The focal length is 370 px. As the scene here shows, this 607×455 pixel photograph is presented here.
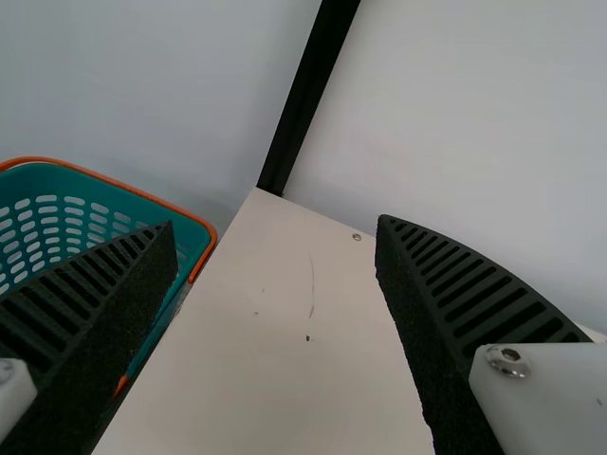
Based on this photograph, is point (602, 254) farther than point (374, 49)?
Yes

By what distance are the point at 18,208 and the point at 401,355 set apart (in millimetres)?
512

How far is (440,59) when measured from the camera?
0.455 metres

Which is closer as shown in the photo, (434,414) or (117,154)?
(434,414)

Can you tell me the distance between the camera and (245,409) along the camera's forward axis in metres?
0.304

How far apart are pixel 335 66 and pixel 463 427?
0.475 metres

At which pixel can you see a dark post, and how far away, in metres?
[309,95], 0.467 metres

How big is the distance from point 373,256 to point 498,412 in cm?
46.2

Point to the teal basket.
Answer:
(113, 185)

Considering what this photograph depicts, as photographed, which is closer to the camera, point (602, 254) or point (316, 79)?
point (316, 79)

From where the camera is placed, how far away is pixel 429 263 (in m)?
0.102

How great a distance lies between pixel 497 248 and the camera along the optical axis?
1.951ft

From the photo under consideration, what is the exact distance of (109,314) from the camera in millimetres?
90

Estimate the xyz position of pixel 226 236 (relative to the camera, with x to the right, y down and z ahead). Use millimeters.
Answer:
(-92, 18, 442)

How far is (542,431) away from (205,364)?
303 mm

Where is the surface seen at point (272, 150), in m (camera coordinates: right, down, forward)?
(-0.043, -0.099, 0.513)

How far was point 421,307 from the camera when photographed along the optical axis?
9.3 centimetres

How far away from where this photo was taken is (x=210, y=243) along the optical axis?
1.536ft

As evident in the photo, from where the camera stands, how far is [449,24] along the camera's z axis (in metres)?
0.432
